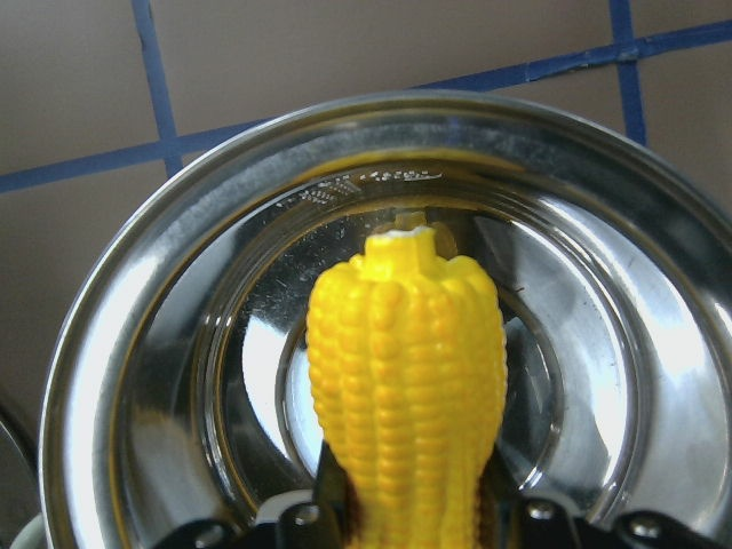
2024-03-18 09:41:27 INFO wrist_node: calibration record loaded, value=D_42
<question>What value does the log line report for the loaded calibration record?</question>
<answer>D_42</answer>
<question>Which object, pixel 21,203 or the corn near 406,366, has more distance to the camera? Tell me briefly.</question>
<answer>Pixel 21,203.</answer>
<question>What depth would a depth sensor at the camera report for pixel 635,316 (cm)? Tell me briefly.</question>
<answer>Roughly 19.0 centimetres.</answer>
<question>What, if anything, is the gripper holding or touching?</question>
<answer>A yellow toy ear of corn</answer>
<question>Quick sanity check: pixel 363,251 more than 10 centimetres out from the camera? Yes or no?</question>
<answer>Yes</answer>
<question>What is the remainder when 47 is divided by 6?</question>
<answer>5</answer>
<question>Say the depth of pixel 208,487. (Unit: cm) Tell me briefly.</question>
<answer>I'd estimate 22.7 centimetres.</answer>
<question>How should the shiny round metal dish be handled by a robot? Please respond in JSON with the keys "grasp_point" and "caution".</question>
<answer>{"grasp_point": "outer rim", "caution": "Keep the dish level and grip it firmly, as the smooth metal may slip."}</answer>
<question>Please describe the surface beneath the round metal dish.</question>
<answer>The surface is brownish-grey and is divided by blue lines into a grid resembling tiles.</answer>
